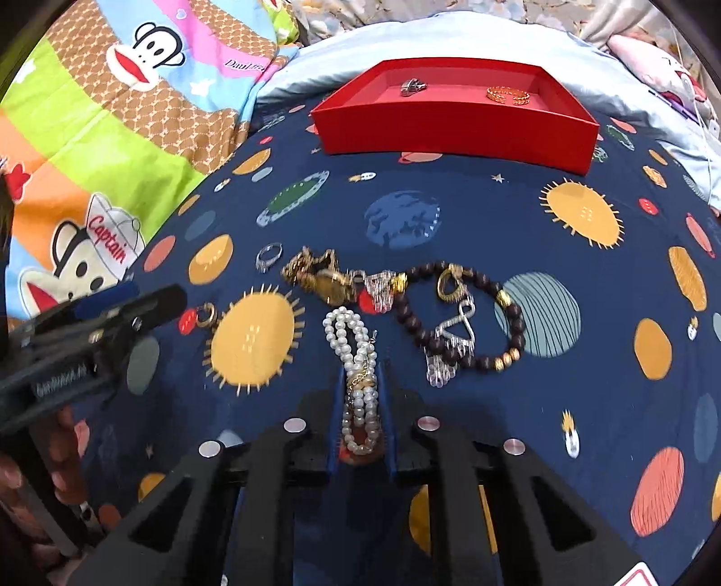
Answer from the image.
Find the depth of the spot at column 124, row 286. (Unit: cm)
15.4 cm.
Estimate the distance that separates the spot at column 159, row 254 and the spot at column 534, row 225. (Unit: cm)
34.1 cm.
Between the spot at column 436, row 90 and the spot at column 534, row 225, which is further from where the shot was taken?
The spot at column 436, row 90.
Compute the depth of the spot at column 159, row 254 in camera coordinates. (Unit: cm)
24.2 cm.
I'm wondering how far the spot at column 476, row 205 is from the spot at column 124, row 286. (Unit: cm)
26.1 cm.
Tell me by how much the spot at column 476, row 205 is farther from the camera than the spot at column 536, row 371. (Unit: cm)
5.8 cm.
